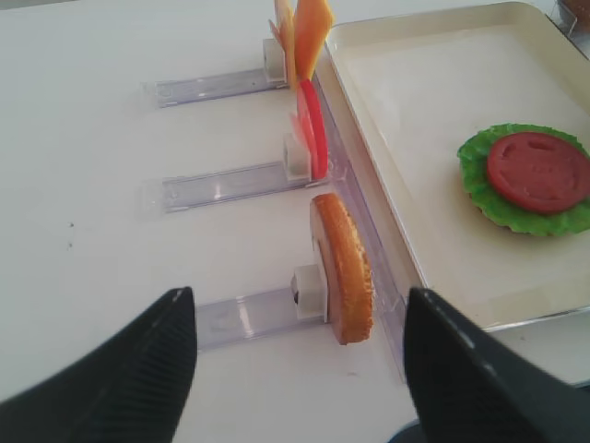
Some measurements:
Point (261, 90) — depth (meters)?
0.484 m

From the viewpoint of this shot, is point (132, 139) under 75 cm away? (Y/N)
Y

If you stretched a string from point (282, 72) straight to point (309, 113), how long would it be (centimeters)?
12.9 cm

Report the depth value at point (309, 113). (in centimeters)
36.0 cm

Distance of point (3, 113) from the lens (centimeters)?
48.3 cm

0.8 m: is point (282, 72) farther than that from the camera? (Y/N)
N

